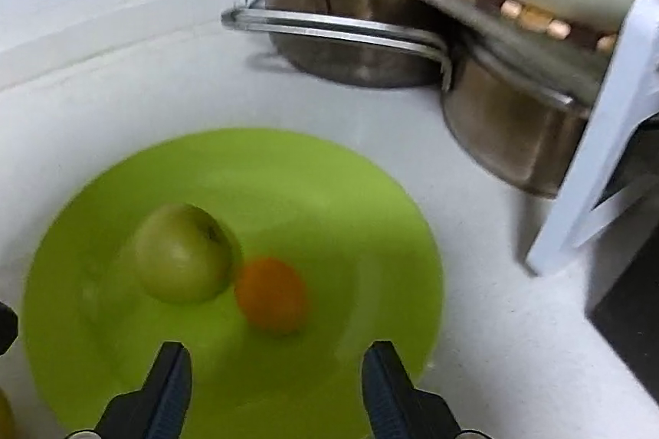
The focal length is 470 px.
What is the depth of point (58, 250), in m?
0.25
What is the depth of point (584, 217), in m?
0.20
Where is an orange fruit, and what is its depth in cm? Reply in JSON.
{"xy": [271, 295], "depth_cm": 21.6}
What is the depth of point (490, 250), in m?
0.26
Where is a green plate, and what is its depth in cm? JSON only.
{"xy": [276, 406], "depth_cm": 19.6}
